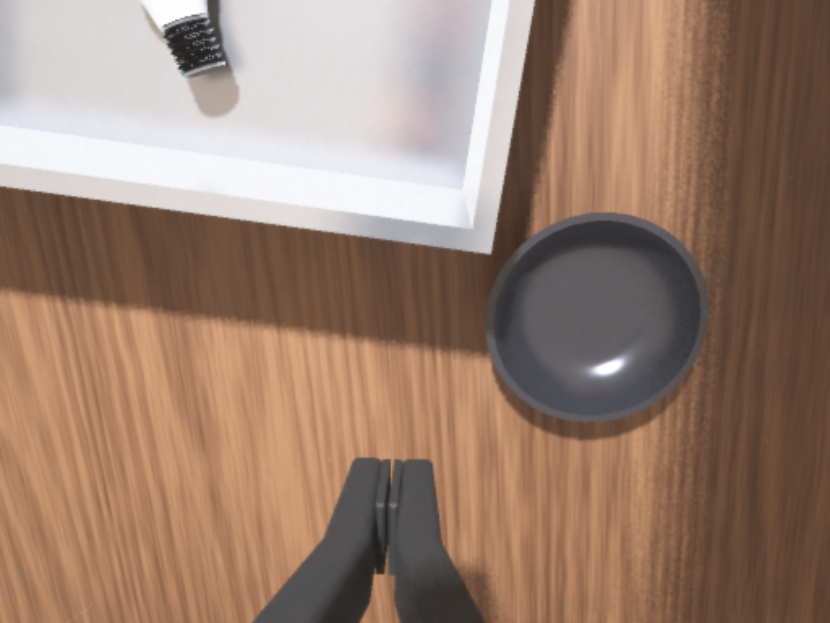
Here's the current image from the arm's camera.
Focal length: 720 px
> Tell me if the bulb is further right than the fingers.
no
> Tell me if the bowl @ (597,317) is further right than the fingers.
yes
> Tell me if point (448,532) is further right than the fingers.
yes
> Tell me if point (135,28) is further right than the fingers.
no
